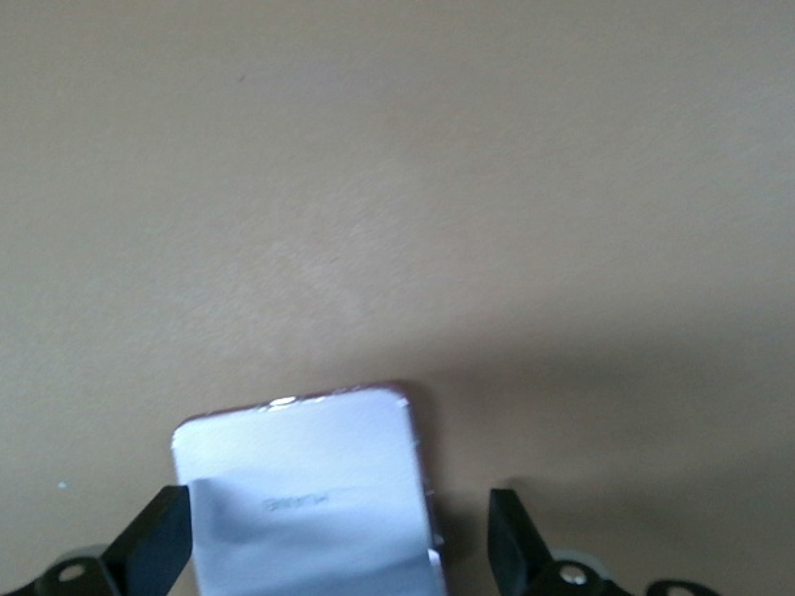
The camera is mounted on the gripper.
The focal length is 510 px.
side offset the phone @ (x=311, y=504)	Left: 1cm
